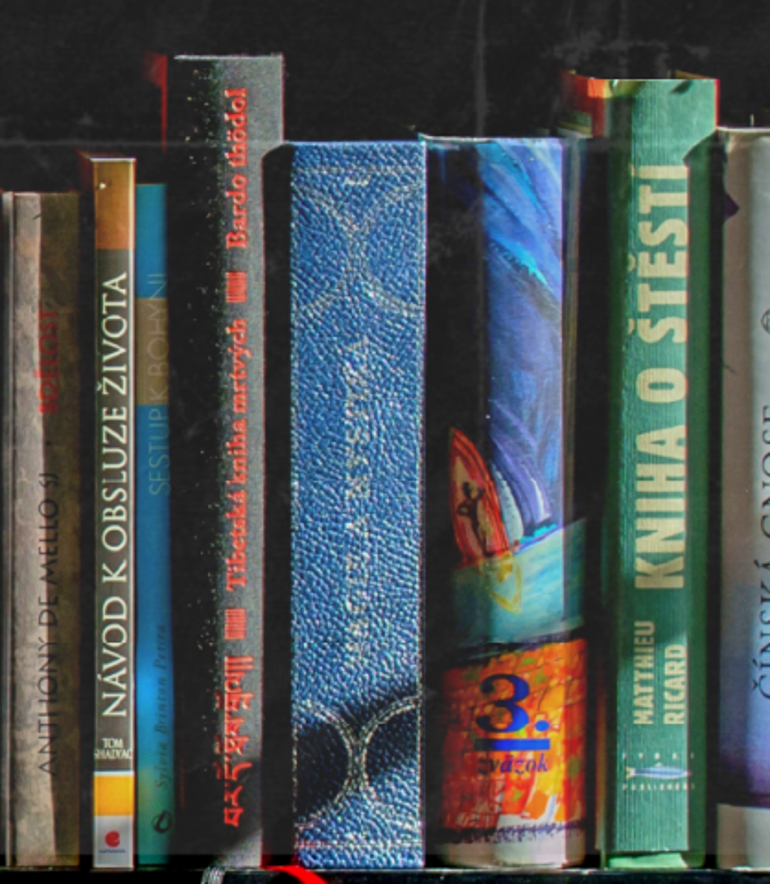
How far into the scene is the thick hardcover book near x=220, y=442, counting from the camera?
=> About 38.9 cm
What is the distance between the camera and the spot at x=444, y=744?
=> About 39.6 cm
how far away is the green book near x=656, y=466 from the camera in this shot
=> About 38.8 cm
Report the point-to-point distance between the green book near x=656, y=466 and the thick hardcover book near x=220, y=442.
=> About 11.9 cm
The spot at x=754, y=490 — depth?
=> About 38.7 cm
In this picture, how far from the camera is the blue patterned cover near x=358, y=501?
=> About 38.7 cm
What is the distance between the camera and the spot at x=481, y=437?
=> About 38.9 cm
